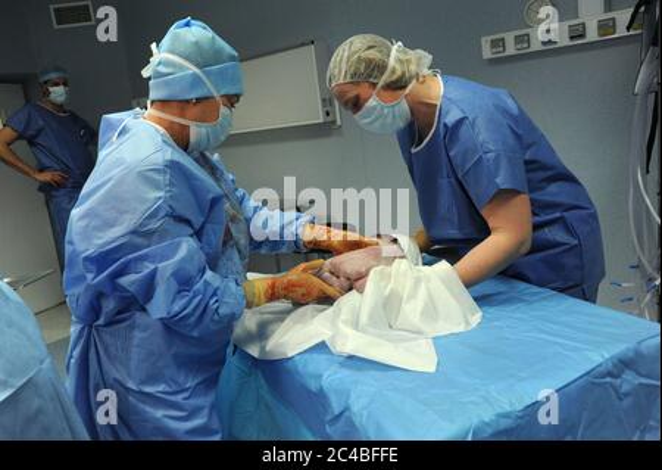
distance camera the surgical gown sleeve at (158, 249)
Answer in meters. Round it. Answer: Looks like 1.65 meters.
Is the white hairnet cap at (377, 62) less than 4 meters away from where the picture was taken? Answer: Yes
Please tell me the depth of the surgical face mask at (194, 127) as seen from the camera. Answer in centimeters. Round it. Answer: 185 centimeters from the camera.
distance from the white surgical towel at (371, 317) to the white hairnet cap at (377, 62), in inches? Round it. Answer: The distance is about 26 inches.
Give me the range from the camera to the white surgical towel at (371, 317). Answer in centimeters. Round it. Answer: It's 174 centimeters away.
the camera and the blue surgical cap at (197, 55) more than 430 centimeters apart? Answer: No
